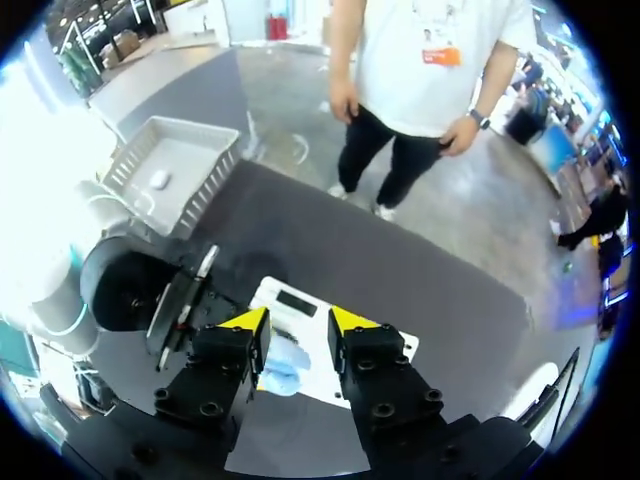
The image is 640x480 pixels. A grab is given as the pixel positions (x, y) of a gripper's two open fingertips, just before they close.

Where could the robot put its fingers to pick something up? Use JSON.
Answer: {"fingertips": [[151, 192], [171, 170]]}

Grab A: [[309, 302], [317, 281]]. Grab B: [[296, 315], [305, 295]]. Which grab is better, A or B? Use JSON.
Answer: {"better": "B", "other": "finger_hits_object"}

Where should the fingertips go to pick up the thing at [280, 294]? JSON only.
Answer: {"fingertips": [[291, 314], [302, 292]]}

